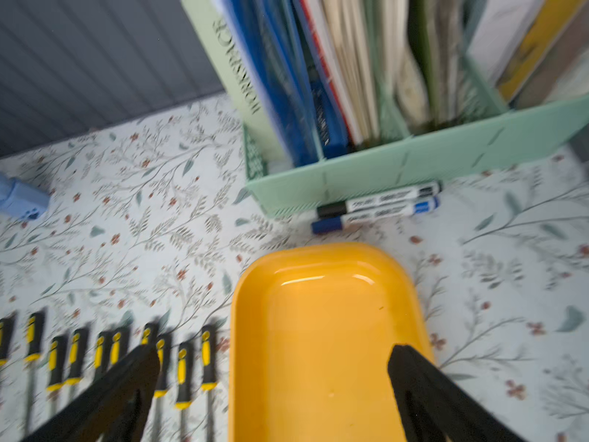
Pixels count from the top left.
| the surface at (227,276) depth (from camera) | 32.3 centimetres. |
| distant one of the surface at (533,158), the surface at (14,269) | The surface at (14,269). |
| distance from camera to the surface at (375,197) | 31.1 centimetres. |
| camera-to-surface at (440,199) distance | 31.0 centimetres. |
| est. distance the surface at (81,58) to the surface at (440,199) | 60.5 centimetres. |
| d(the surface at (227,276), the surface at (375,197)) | 21.1 centimetres. |
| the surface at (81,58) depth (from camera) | 40.1 centimetres. |
